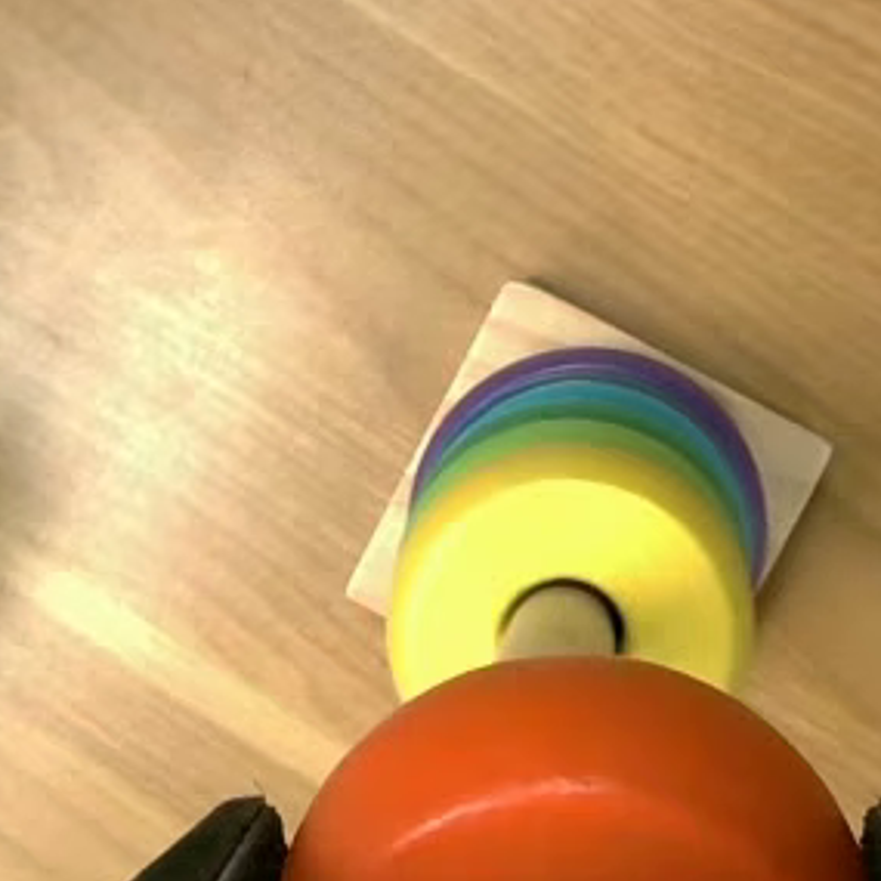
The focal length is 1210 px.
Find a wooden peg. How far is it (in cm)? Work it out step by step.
Position in the image: (561, 616)
Edge pixels: (506, 623), (614, 616)
Span in the image = √((614 − 506)² + (623 − 616)²) = 108 px
Real span ≈ 1.4 cm
Depth = focal length × real span / span in the image = 1210 × 1.4 / 108 = 15.7 cm
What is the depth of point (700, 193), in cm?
28.8
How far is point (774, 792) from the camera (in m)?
0.094
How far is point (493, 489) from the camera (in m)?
0.162
